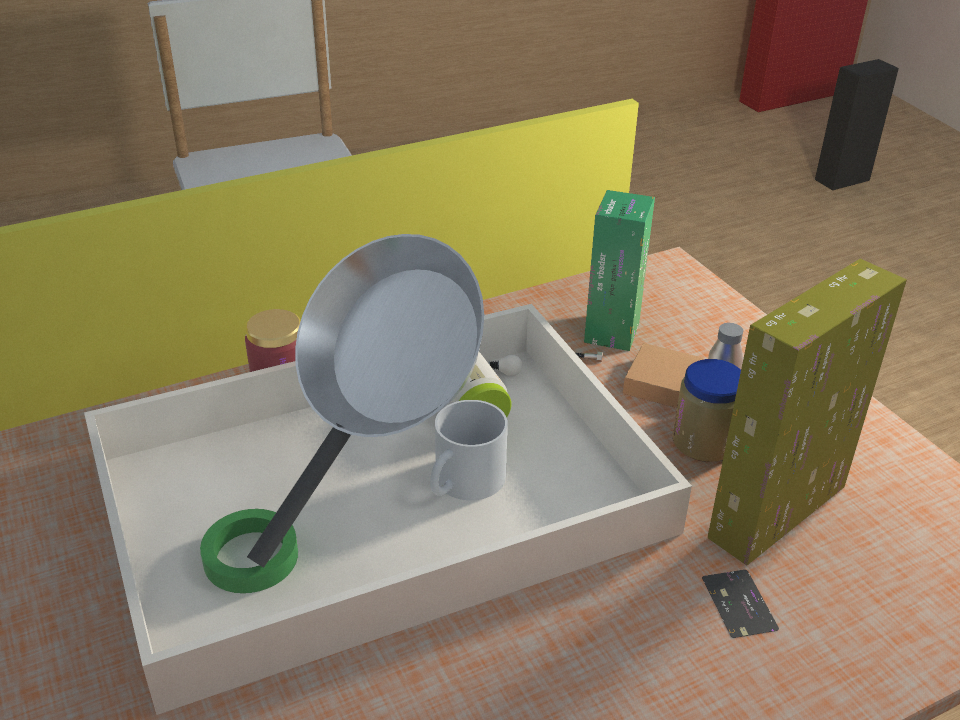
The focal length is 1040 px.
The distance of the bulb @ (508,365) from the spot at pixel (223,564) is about 0.48 meters.
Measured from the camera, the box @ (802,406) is 1.06 meters away.
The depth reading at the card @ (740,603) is 1.13 meters.
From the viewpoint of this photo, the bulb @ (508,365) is 1.42 meters away.
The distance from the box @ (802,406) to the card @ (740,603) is 0.23 meters.
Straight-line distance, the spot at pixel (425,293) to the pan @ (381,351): 0.08 meters.
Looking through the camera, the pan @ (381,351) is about 1.21 meters away.
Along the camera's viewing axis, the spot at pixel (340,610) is 1.03 meters out.
